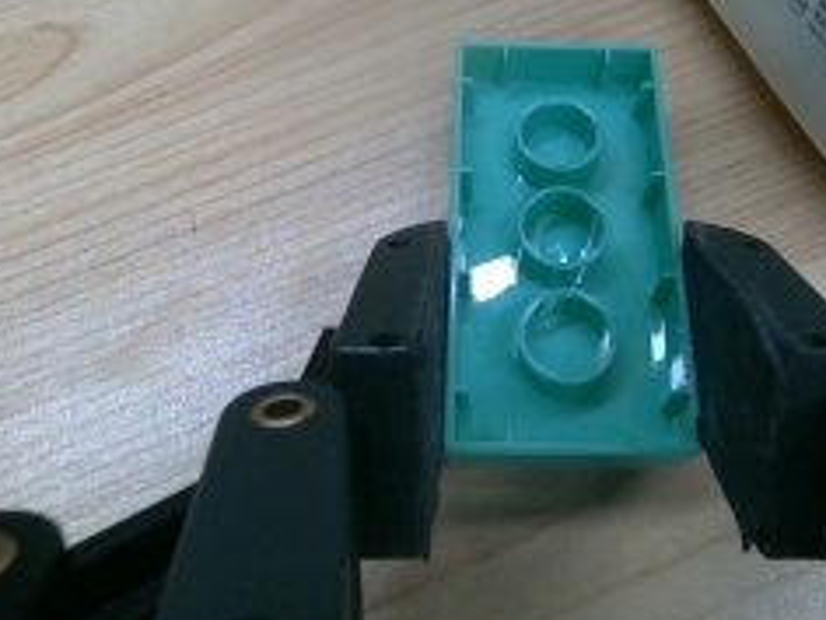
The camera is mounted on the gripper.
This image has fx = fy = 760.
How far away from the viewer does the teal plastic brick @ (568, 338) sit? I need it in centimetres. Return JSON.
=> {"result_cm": 9.2}
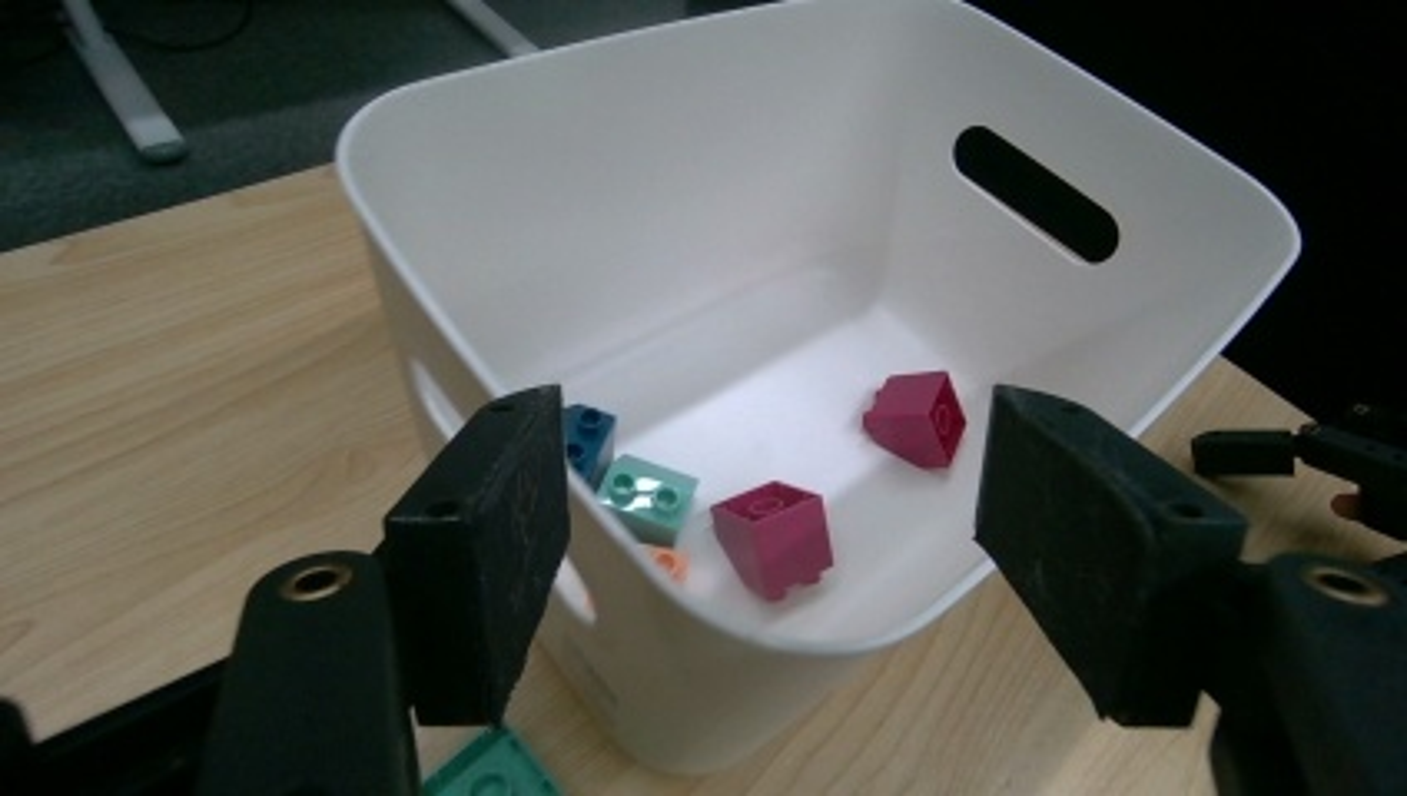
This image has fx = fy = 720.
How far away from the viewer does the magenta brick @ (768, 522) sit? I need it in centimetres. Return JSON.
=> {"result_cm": 25.3}
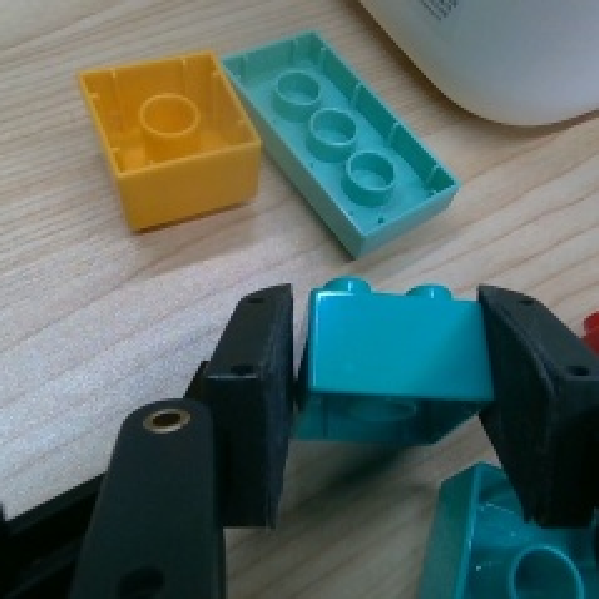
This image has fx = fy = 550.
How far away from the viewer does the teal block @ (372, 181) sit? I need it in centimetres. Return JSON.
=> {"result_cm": 13.9}
